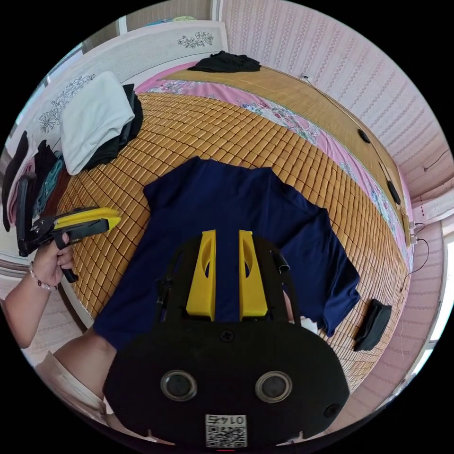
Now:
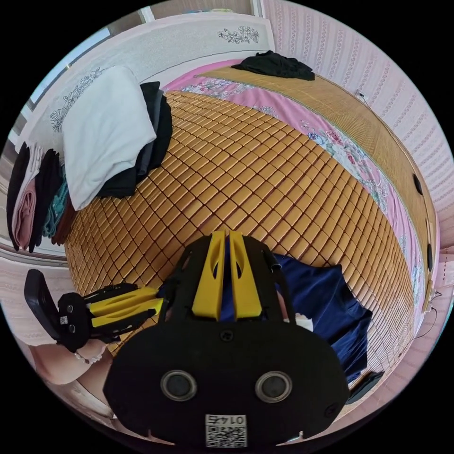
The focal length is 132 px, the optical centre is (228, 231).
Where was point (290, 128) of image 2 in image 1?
[227, 104]
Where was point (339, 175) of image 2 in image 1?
[265, 124]
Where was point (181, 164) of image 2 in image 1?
[151, 133]
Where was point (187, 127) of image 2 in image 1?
[154, 114]
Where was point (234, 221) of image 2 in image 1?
[187, 153]
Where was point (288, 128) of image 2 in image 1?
[226, 104]
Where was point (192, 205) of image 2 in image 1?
[159, 151]
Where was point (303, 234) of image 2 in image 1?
[236, 154]
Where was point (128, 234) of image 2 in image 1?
[112, 182]
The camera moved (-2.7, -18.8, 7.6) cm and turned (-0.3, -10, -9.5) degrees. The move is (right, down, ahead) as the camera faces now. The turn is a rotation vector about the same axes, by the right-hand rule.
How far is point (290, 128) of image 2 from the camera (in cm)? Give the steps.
Same point in image 1: (227, 104)
Lens distortion: too large to triangulate
Depth by eye ~ 25.9 cm
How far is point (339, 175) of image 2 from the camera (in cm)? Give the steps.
Same point in image 1: (265, 124)
Lens distortion: too large to triangulate
Depth by eye ~ 22.7 cm
